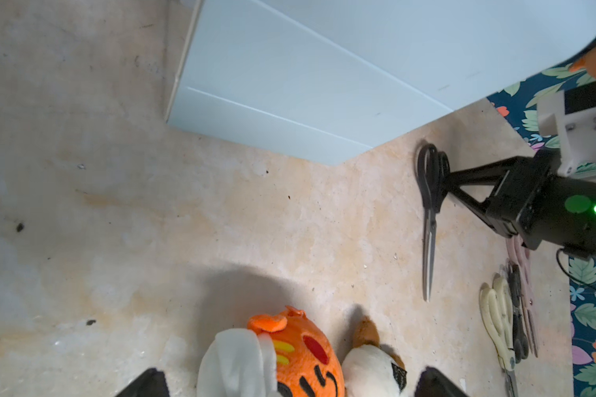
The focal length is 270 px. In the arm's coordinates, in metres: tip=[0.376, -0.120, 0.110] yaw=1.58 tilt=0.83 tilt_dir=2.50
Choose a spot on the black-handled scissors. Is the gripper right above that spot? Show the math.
Black-handled scissors: pixel (433, 169)
Going straight down, the gripper lands at: (244, 350)
Offset right in the image ≈ 0.232 m
Offset up in the image ≈ 0.146 m
Image right, in the arm's axes = (cos(yaw), sin(yaw)) = (cos(1.58), sin(1.58)) = (-0.009, 1.000)
Image up, in the arm's axes = (-sin(yaw), cos(yaw)) = (-1.000, -0.009)
Move = offset right * image right + offset up * image up = 0.232 * (-0.009, 1.000) + 0.146 * (-1.000, -0.009) = (-0.148, 0.231) m
Goal = tip + move = (0.376, -0.120) + (-0.148, 0.231) = (0.228, 0.111) m
Length of the move = sqrt((-0.148)^2 + 0.231^2) = 0.274 m
Lined up (within 0.02 m)? 0.274 >= 0.02, so no
